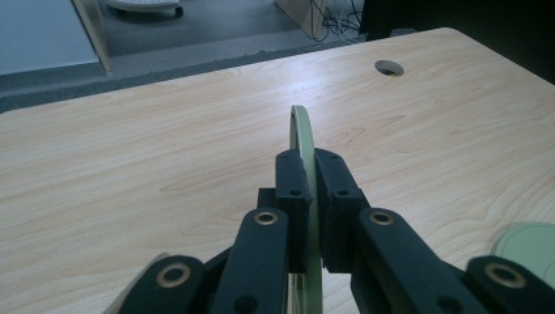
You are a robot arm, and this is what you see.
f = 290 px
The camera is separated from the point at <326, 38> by 67.2 inches.
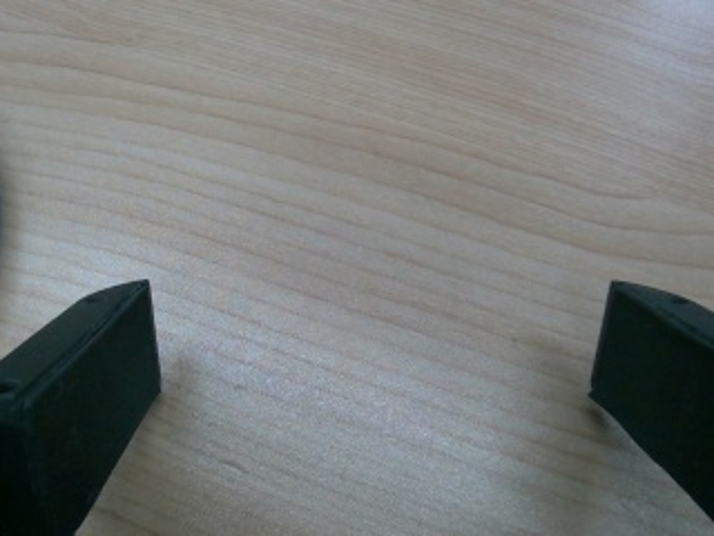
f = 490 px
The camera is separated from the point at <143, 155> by 4.9 inches.
